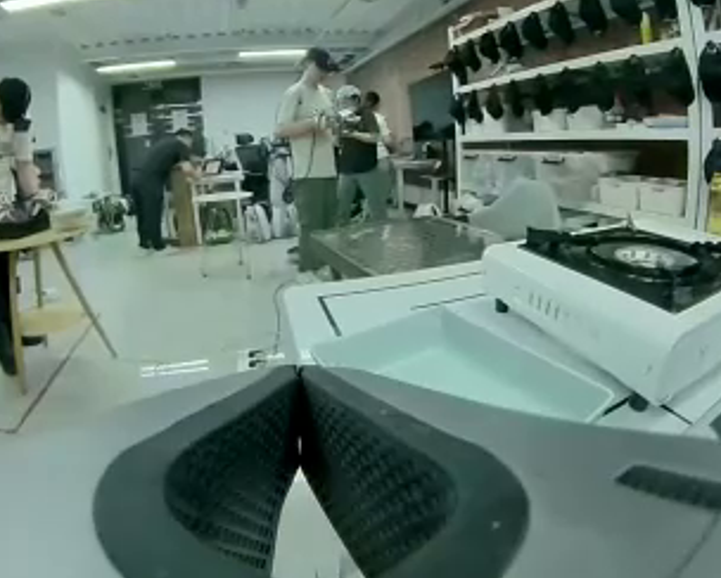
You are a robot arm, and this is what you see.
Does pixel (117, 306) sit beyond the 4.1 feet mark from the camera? Yes
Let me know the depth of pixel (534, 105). ~7.4 feet
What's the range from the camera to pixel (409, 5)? ~12.8 feet
